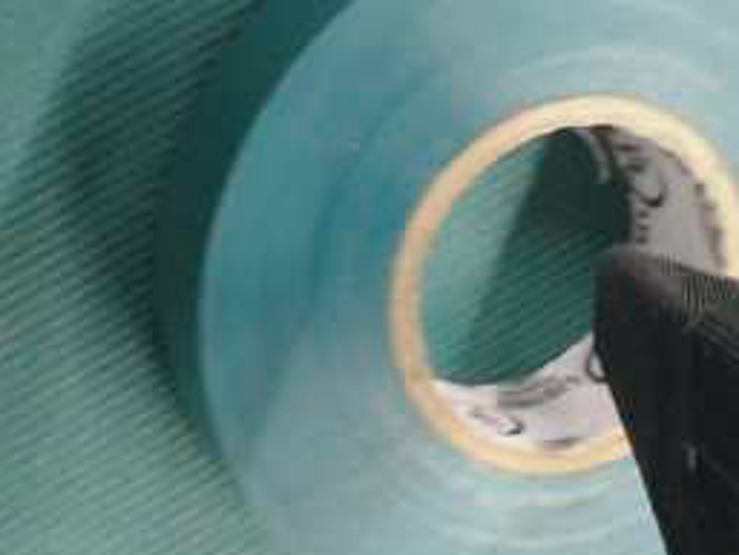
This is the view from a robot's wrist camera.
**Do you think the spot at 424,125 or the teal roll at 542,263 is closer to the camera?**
the spot at 424,125

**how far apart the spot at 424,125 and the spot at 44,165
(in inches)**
about 1.5 inches

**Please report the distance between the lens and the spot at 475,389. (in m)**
about 0.196 meters

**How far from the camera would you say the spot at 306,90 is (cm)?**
about 16.3 centimeters

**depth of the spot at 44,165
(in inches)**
about 6.9 inches

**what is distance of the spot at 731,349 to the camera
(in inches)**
about 5.2 inches

